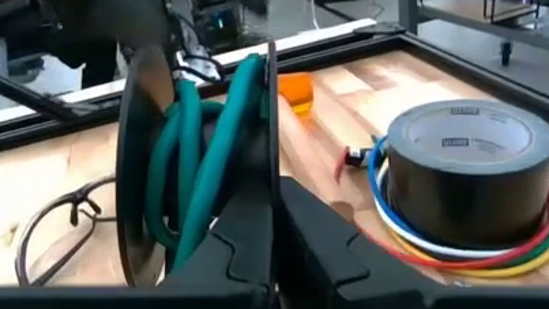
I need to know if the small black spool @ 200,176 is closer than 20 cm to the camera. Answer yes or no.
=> Yes.
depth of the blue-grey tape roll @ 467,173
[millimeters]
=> About 293 mm.
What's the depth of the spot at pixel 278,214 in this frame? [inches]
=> About 3.4 in.
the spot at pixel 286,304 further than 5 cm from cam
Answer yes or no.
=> Yes.
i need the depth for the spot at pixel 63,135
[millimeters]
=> About 610 mm.
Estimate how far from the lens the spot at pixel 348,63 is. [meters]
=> About 0.681 m.
